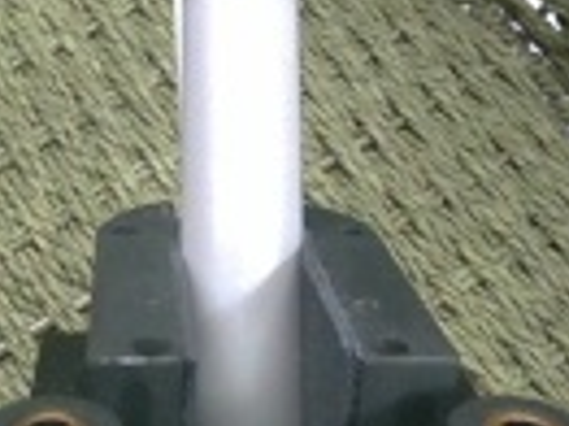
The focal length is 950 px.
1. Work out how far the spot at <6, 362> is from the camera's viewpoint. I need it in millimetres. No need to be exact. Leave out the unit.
225
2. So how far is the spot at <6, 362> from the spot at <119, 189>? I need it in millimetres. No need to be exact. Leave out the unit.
54
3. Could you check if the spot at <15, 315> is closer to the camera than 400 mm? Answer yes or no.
Yes.
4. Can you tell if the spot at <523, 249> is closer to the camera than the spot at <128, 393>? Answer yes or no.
No.
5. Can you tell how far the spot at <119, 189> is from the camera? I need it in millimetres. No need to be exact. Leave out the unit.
247
